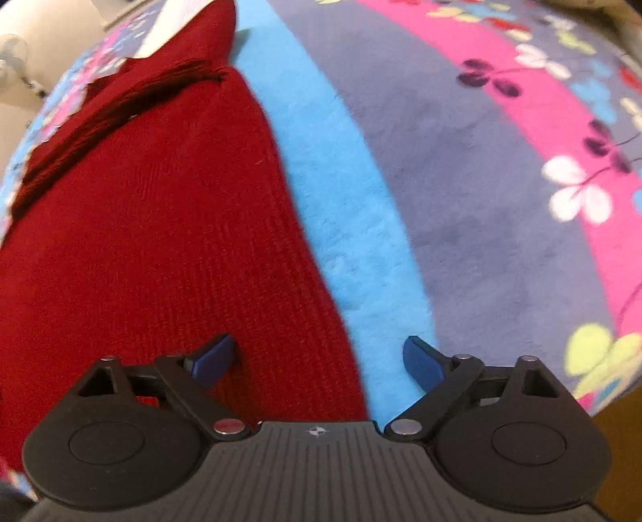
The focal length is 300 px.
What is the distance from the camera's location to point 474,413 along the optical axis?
0.057 metres

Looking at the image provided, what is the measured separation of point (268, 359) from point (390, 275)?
0.077 m

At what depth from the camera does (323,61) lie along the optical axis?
0.244 m

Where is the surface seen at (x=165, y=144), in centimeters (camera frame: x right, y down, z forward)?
(-13.4, -11.0, 22.4)

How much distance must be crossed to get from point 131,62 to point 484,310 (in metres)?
0.586

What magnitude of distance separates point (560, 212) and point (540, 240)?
1.23 inches

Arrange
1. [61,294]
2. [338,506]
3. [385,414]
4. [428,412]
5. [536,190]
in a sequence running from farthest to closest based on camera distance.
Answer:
[61,294] > [536,190] > [385,414] > [428,412] > [338,506]

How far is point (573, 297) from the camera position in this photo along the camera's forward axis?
129 mm

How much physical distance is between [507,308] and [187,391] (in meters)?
0.154

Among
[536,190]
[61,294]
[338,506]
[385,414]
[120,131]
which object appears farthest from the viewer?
[120,131]

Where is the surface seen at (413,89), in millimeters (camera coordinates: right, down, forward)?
(78, -146, 205)

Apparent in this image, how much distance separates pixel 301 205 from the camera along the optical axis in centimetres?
18.2

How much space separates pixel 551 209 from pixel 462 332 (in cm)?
10.5

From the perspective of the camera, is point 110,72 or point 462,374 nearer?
point 462,374

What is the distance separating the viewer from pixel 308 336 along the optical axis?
5.66 inches

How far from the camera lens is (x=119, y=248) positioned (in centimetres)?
19.4

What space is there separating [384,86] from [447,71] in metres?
0.068

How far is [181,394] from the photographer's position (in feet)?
0.219

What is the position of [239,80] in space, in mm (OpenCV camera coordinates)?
(-70, -169, 225)

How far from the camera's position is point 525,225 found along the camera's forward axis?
0.490 ft

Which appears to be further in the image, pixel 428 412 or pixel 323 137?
pixel 323 137

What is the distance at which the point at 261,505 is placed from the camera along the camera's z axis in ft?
0.119

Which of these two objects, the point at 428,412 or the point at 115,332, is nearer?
the point at 428,412
